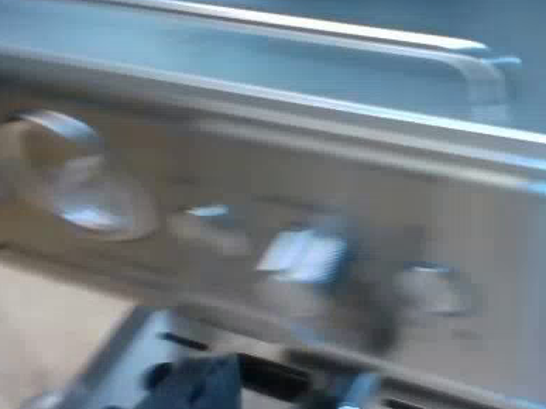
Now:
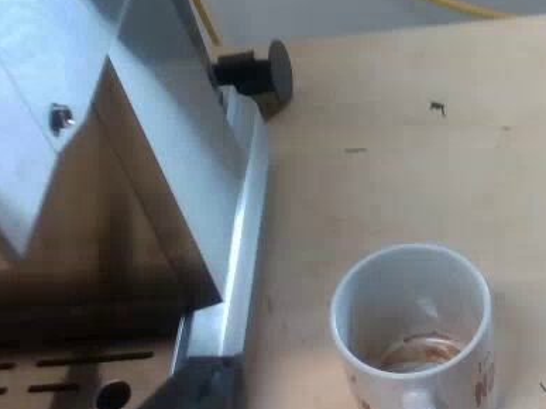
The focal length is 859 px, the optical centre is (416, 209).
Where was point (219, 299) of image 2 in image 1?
out of view
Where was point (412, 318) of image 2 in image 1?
out of view
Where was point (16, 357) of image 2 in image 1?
out of view
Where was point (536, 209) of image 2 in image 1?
out of view
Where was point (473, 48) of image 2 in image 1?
out of view
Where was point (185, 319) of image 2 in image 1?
out of view
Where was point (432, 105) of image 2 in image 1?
out of view
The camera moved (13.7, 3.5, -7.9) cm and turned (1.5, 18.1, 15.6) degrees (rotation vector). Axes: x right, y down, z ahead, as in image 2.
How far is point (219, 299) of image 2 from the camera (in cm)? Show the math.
In image 1: out of view, so can't triangulate
Depth by eye ≈ 49.7 cm
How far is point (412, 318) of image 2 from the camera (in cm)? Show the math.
In image 1: out of view, so can't triangulate
Depth by eye ≈ 48.9 cm
